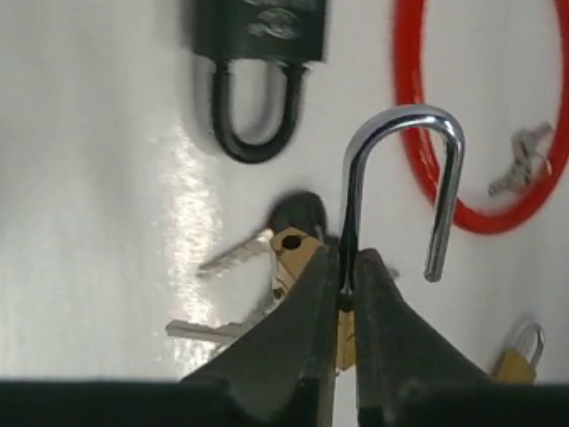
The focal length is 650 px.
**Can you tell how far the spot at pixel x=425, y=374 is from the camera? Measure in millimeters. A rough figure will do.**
80

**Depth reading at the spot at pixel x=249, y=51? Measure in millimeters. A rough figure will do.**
235

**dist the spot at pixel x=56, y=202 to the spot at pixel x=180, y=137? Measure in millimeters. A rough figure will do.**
50

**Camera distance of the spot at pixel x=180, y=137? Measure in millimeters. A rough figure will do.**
252

